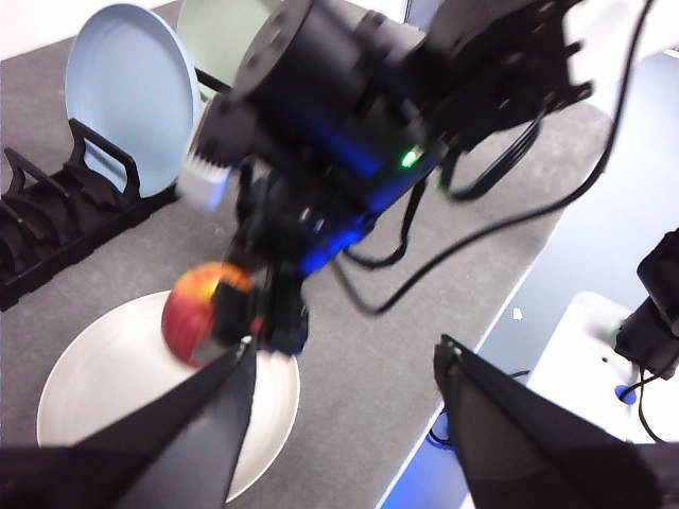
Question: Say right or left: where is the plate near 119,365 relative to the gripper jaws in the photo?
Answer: left

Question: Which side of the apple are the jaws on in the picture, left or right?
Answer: right

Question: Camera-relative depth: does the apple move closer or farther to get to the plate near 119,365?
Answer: farther

